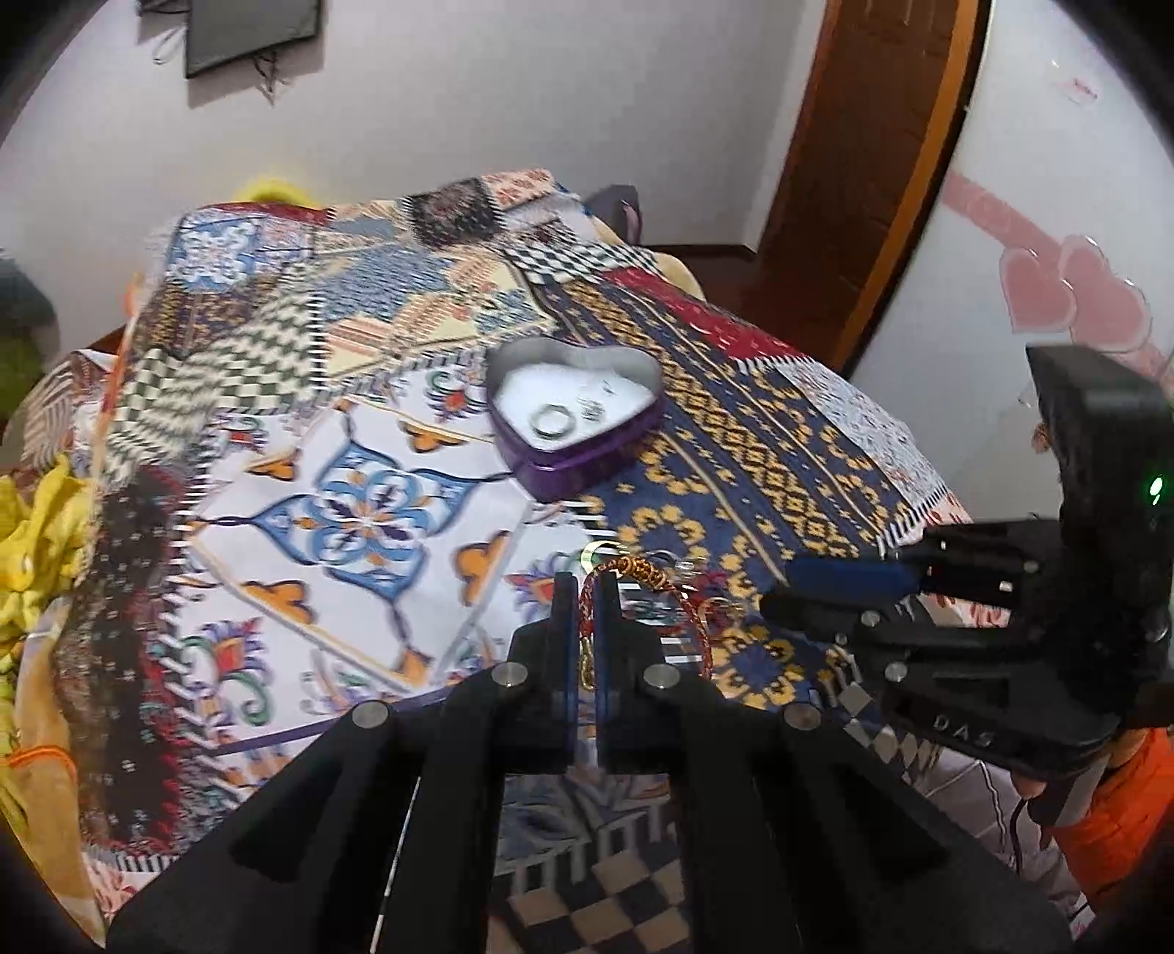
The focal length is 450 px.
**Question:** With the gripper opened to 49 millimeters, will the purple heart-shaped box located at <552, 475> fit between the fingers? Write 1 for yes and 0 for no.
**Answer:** 0

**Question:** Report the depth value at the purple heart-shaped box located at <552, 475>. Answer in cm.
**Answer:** The purple heart-shaped box located at <552, 475> appears at a camera distance of 20.9 centimeters.

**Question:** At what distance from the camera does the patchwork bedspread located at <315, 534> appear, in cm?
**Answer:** In this image, the depth of the patchwork bedspread located at <315, 534> is roughly 18.2 centimeters.

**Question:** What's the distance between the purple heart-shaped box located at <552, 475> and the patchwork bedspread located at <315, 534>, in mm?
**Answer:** The distance of the purple heart-shaped box located at <552, 475> from the patchwork bedspread located at <315, 534> is about 117 millimeters.

